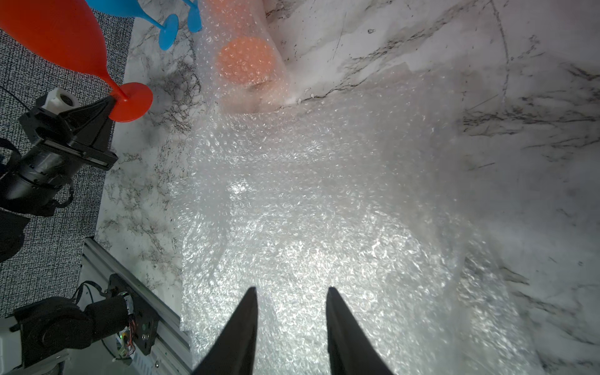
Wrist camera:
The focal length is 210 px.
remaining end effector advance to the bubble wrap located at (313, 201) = 14.3 cm
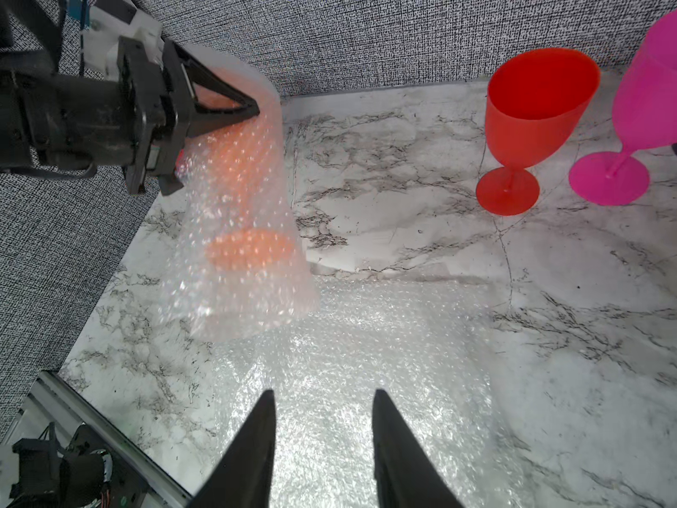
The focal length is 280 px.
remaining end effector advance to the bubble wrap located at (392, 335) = 22.9 cm
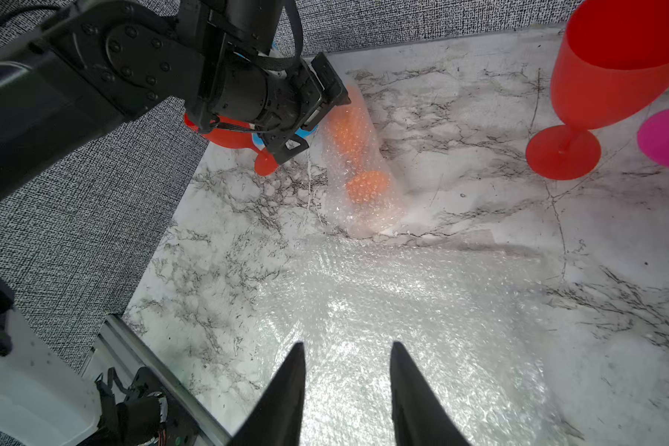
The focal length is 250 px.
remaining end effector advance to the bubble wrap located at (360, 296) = 21.9 cm
